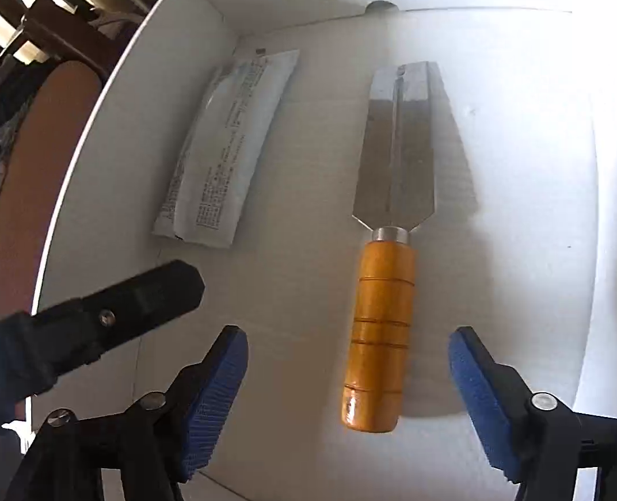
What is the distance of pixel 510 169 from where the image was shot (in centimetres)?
17.2

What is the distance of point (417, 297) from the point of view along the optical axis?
183 mm

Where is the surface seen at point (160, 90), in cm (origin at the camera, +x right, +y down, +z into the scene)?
(-12.5, -12.9, 25.2)

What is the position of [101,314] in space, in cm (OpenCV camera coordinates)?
(-6.9, 2.1, 10.1)

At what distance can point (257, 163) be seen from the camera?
0.826 ft

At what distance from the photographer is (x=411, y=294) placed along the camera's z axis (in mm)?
169

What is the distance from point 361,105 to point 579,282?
17.7 cm

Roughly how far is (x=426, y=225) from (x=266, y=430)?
6.29 inches

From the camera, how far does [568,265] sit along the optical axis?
147mm

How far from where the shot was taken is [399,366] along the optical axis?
6.31 inches

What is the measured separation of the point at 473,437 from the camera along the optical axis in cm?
15.2

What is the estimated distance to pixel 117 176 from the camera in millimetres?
236

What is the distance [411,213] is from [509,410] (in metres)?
0.132

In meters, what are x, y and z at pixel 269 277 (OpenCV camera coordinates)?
(-0.025, 0.017, 0.226)

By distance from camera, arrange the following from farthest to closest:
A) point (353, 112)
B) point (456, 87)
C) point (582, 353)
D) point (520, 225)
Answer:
point (353, 112), point (456, 87), point (520, 225), point (582, 353)

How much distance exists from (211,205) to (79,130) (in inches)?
24.14

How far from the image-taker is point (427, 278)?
0.600ft

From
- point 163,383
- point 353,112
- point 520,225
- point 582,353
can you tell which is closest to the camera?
point 582,353

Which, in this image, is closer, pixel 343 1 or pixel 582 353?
pixel 582 353

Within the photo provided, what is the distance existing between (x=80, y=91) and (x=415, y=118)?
737mm

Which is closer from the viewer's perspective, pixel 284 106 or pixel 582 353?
pixel 582 353

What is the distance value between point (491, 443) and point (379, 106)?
0.205 meters
